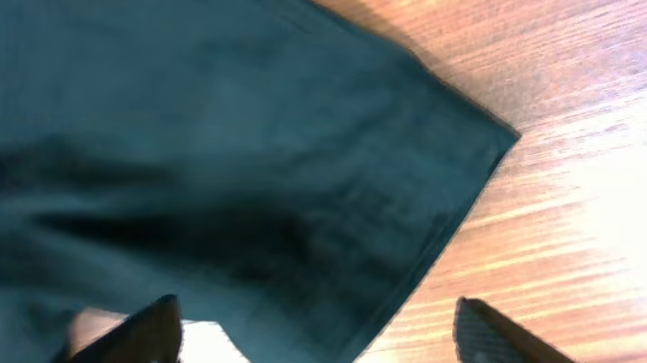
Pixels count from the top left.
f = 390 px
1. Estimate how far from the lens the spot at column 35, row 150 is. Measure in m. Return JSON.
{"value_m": 0.243}
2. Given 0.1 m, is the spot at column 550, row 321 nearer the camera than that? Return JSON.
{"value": false}
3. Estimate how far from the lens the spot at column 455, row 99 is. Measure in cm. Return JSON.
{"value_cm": 19.4}
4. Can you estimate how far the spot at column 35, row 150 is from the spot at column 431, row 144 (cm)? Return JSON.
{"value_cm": 23.9}
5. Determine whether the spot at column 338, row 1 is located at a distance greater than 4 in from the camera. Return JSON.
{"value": true}
